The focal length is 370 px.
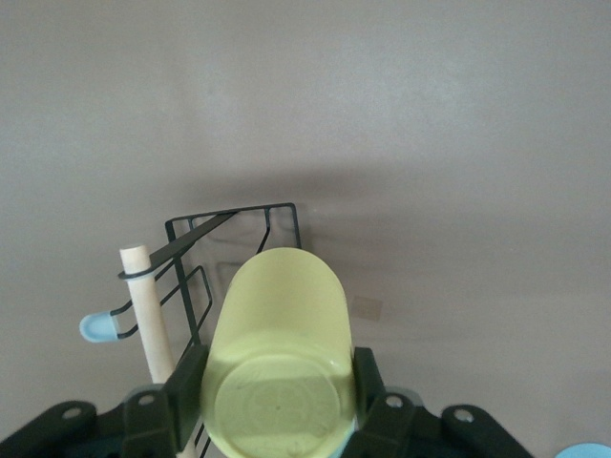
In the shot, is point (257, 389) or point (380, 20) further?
point (380, 20)

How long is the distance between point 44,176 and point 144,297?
0.900 feet

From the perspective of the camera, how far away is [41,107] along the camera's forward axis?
0.36m

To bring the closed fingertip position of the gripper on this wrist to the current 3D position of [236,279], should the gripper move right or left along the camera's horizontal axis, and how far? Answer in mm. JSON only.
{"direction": "left", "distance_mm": 23}

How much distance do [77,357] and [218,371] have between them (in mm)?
404

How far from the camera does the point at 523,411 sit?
386mm

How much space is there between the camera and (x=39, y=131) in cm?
36.8

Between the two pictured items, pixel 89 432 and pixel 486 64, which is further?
pixel 486 64

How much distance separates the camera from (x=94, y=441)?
0.10 meters

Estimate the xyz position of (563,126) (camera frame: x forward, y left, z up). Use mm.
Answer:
(317, -222, 90)

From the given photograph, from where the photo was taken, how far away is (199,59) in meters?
0.34

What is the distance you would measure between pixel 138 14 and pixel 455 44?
28.2 cm

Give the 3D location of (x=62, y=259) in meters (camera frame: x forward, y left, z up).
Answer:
(0.400, 0.268, -0.031)

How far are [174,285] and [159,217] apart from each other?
7.5 cm

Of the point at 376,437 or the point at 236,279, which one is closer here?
the point at 376,437

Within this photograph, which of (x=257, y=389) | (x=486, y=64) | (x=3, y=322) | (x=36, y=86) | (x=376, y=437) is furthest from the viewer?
(x=3, y=322)

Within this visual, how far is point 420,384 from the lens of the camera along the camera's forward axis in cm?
39.1

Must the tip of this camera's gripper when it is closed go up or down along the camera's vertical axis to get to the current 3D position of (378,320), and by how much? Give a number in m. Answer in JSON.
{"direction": "down", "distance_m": 0.032}

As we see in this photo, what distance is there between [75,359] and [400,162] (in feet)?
1.40

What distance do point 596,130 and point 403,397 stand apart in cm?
32.7

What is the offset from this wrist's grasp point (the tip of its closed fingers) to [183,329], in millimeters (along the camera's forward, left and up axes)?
(241, 126, -49)

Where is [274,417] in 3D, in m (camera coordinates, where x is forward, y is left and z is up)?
(0.121, 0.011, -0.062)

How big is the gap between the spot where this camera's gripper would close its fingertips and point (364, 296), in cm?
22.1

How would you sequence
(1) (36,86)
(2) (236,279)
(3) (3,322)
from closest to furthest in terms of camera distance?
1. (2) (236,279)
2. (1) (36,86)
3. (3) (3,322)

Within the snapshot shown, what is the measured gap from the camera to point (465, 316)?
36.7 centimetres

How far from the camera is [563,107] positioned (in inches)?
12.34

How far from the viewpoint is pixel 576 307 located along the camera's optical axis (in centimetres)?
35.3
